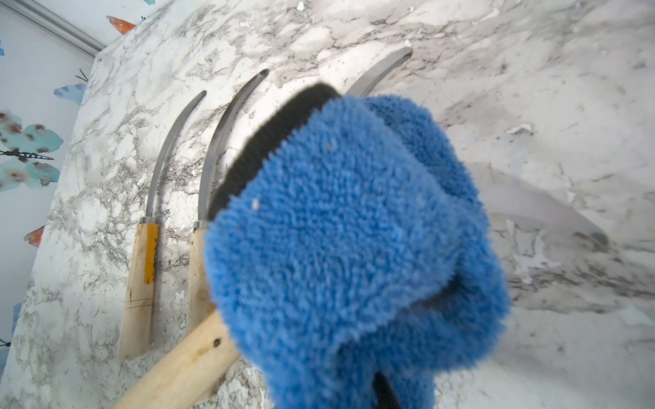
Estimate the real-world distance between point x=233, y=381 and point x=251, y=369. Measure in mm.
22 mm.
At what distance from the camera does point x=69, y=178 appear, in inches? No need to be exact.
18 in.
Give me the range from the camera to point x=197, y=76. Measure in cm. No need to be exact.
30 cm.
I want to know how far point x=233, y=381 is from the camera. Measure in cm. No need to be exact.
18 cm.
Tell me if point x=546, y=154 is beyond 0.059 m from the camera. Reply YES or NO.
YES.
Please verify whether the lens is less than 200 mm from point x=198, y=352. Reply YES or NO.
YES.
